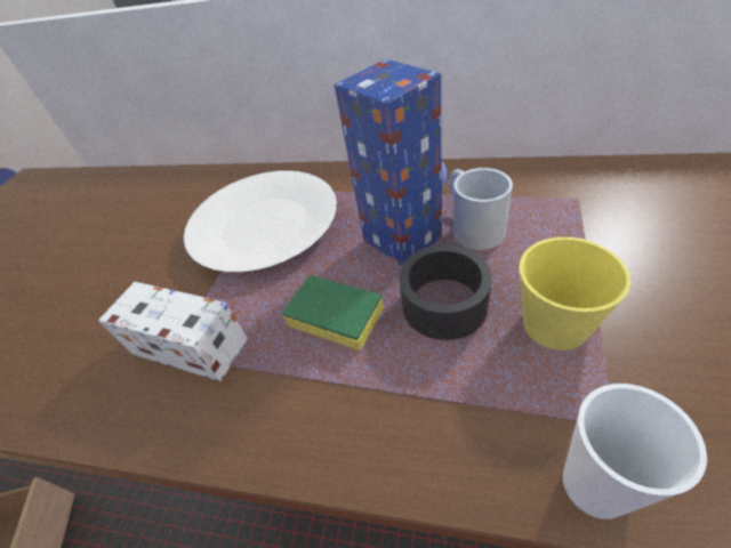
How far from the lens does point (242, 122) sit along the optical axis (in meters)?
0.847

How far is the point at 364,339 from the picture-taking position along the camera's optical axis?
44.1cm

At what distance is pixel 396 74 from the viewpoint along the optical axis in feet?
1.311

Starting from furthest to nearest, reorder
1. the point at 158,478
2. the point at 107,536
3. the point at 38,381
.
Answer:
the point at 107,536
the point at 38,381
the point at 158,478

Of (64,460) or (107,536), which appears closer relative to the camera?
(64,460)

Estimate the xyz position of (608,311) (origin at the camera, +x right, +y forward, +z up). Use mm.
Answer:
(204, 347, -31)

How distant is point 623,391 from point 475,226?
25.6cm

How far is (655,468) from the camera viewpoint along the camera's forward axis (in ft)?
0.935

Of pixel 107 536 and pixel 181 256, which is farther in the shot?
pixel 107 536

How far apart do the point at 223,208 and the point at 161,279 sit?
142 millimetres

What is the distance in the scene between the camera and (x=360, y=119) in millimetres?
405

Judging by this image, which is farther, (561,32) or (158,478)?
(561,32)

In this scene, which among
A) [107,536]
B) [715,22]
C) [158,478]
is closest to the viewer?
[158,478]

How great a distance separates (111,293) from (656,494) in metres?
0.610

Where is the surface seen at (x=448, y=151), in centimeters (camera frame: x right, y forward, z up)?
(16.3, 81.2, 24.2)

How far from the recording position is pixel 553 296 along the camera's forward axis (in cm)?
44.1

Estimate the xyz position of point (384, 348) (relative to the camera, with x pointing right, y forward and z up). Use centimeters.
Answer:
(2.0, 43.7, -7.9)

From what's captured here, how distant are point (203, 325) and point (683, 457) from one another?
391 millimetres

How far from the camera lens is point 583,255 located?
400 mm

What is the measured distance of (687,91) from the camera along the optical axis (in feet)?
2.168

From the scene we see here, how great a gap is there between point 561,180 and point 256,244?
442 millimetres

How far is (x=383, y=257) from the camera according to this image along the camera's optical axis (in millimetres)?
530

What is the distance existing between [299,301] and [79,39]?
735mm
